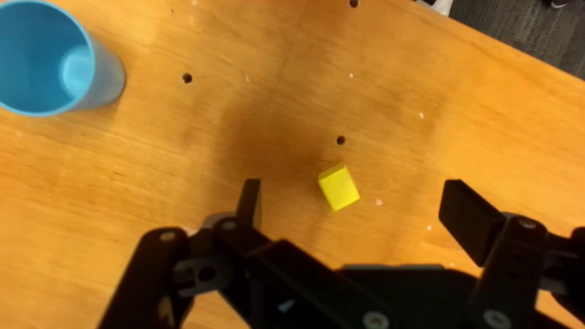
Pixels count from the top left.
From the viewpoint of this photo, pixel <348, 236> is 35.8 centimeters away.
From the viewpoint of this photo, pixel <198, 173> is 33.9 centimeters away.
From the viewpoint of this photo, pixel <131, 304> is 7.9 centimeters away.
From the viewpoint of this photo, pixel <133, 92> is 32.7 centimeters away.
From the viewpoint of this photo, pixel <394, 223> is 36.1 centimeters away.
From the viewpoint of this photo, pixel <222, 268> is 11.4 centimeters away.
